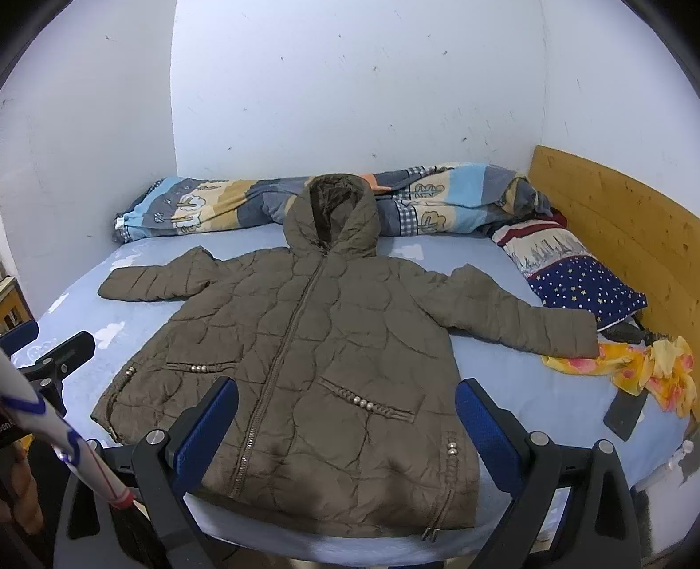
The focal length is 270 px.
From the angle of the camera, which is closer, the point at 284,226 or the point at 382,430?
the point at 382,430

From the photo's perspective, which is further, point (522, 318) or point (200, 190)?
point (200, 190)

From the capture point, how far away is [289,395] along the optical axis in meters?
0.332

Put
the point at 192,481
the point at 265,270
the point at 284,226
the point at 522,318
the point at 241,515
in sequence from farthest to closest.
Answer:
the point at 284,226 > the point at 265,270 > the point at 522,318 > the point at 241,515 > the point at 192,481

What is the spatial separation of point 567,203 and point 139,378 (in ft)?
4.723

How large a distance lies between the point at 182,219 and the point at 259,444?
2.942 ft

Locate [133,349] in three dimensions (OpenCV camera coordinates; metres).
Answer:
(-0.432, 0.122, 0.403)

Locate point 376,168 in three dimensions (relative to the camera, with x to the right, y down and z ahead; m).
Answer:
(0.128, -0.564, 1.235)

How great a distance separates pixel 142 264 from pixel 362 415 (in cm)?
83.5

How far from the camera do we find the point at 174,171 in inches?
47.88

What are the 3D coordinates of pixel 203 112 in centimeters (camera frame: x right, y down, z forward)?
(-76.3, -92.0, 107.2)

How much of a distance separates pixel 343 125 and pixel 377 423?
1242 millimetres

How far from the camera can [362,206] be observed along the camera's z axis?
0.694 metres

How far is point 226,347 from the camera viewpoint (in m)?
0.395

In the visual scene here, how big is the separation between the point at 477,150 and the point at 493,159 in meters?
0.100

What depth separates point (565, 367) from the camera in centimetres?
38.7

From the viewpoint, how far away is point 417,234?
869 millimetres

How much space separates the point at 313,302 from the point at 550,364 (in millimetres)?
479

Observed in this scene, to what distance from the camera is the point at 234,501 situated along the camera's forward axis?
0.213 metres

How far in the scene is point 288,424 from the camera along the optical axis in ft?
0.963

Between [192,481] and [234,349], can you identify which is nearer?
[192,481]

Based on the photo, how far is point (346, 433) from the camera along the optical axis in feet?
0.928

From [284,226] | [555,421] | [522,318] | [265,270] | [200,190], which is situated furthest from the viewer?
[200,190]
